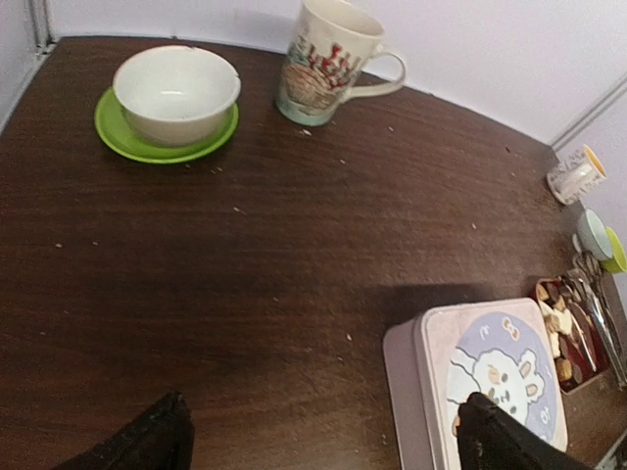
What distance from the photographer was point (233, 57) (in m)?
0.40

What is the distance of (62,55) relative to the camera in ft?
0.97

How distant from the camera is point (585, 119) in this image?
66.1 centimetres

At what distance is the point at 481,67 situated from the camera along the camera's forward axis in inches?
20.85

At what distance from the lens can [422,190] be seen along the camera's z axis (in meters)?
0.41

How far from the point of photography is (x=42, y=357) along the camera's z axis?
17.5cm

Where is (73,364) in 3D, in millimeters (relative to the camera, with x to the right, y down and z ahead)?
(-182, 88, 184)

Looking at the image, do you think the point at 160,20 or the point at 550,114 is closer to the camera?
the point at 160,20

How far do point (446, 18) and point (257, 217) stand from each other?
464 millimetres

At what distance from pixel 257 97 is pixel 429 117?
294 millimetres

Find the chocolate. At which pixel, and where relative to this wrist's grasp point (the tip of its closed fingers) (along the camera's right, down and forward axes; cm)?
(561, 336), offset (33.9, 7.7, 27.8)

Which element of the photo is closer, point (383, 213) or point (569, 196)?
point (383, 213)

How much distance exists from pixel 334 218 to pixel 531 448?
0.29 metres

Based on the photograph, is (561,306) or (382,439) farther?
(561,306)

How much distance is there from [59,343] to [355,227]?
290mm

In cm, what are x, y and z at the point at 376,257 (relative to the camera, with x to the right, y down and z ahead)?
(5.5, 1.2, 32.9)

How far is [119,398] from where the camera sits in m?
0.19

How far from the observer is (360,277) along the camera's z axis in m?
0.31

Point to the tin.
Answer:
(490, 387)
